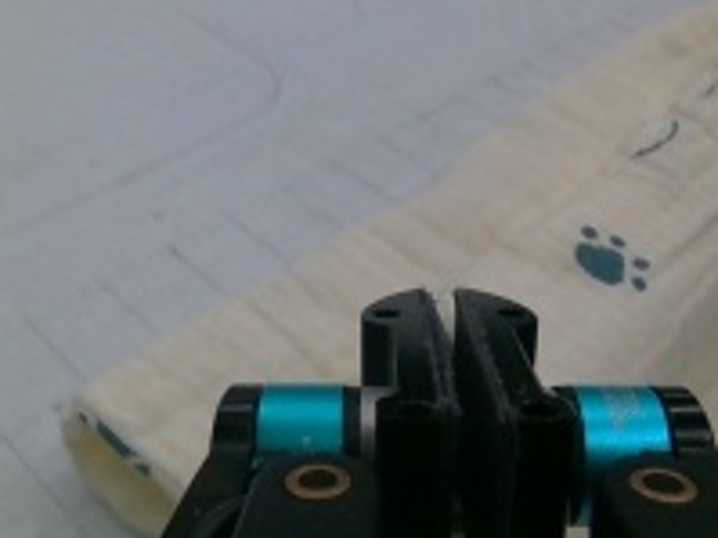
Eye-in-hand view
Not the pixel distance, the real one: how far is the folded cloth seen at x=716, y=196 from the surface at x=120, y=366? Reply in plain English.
I get 0.148 metres.

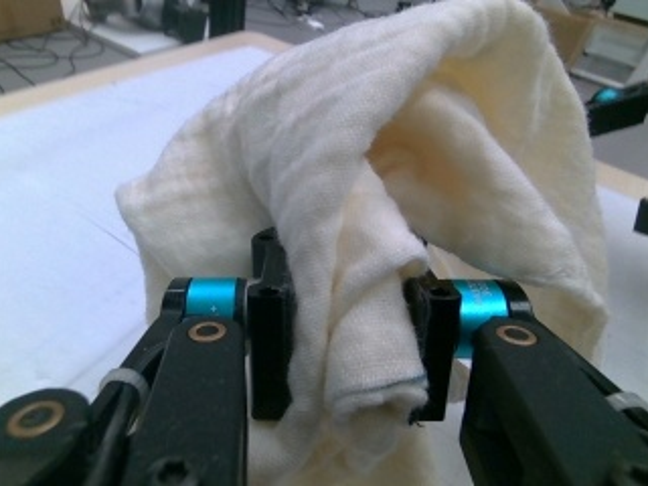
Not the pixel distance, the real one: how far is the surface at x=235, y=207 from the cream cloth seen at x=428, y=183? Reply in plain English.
I get 0.047 metres.

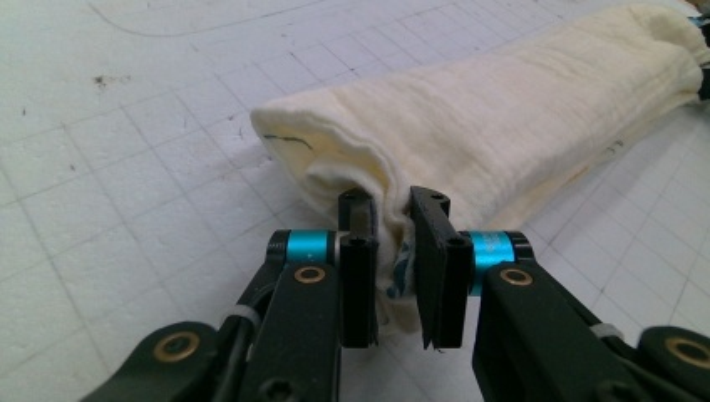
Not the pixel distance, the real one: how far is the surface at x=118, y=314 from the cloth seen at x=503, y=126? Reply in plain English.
I get 0.141 metres.

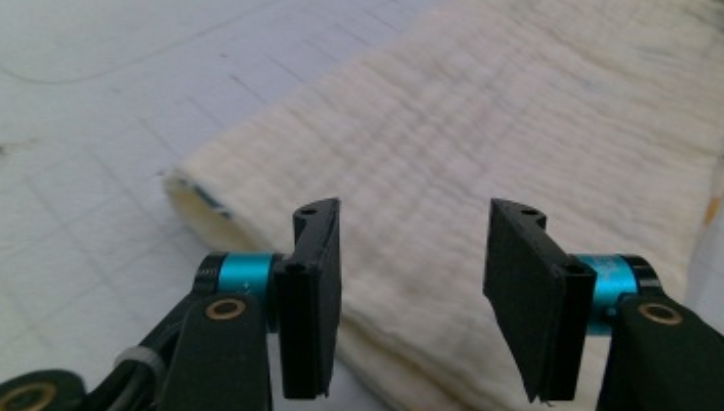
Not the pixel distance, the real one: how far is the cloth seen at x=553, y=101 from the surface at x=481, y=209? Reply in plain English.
I get 0.073 metres.

